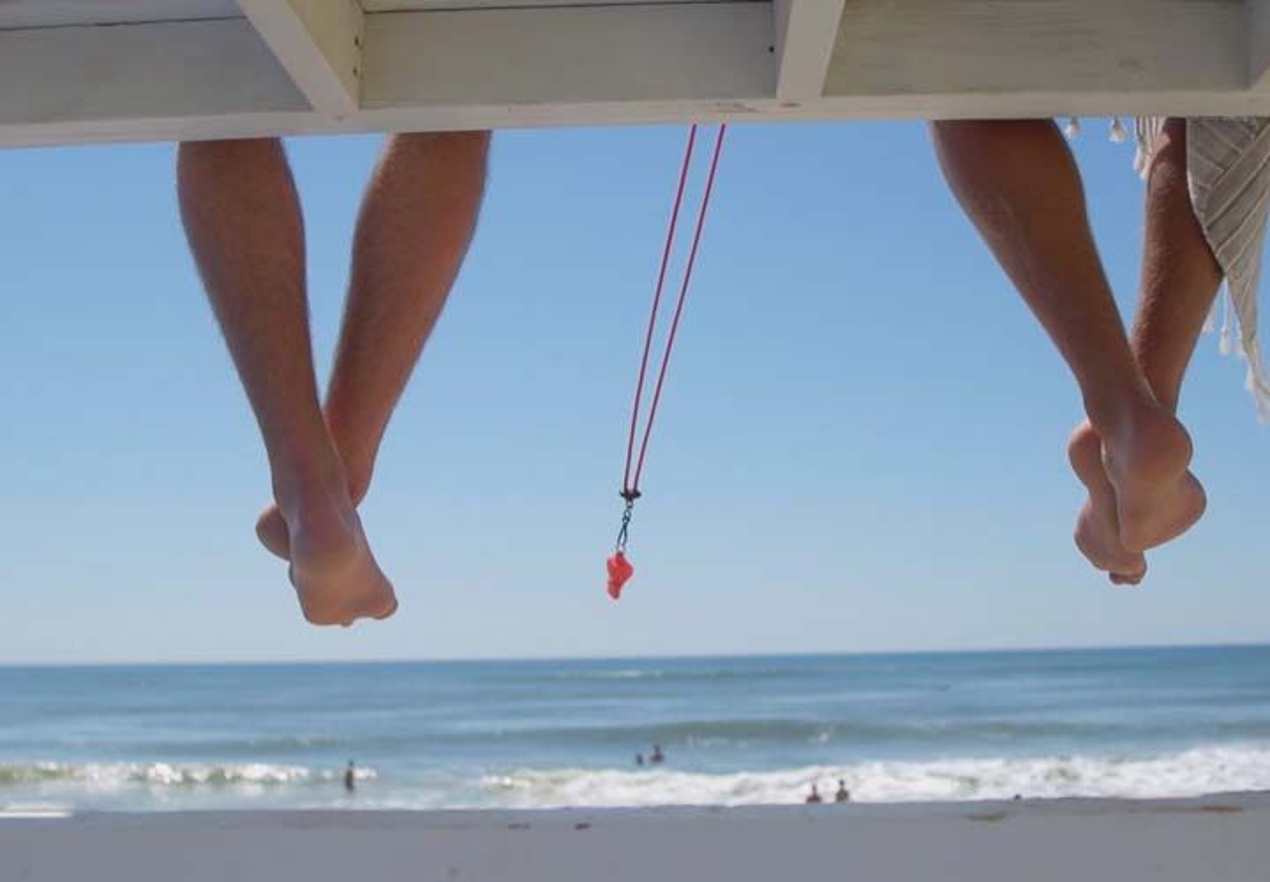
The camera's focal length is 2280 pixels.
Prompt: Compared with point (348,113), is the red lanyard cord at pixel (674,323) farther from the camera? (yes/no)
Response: yes

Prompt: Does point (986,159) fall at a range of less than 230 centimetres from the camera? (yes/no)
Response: yes

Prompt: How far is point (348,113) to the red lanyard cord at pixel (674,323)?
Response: ~678 millimetres

